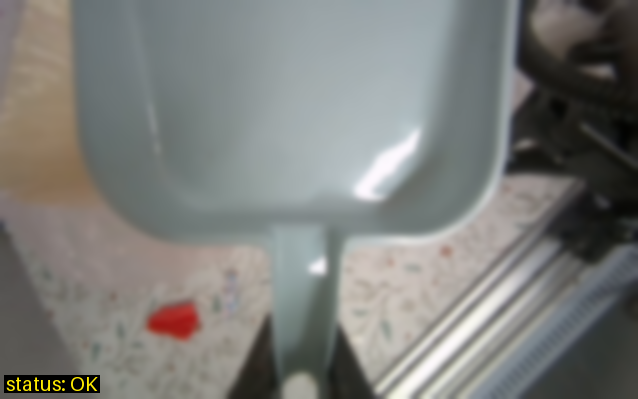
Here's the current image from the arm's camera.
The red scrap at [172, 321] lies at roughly 39cm from the camera.
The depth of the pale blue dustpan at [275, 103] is 7cm.
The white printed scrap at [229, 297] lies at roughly 40cm from the camera.
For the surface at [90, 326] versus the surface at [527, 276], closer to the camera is the surface at [527, 276].
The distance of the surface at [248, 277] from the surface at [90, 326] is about 33cm.
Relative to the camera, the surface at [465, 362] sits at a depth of 33cm.
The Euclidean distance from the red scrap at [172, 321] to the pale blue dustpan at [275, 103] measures 45cm.
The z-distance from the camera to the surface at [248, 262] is 40cm.
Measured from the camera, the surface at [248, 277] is 40cm away.
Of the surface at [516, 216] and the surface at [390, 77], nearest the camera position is the surface at [390, 77].
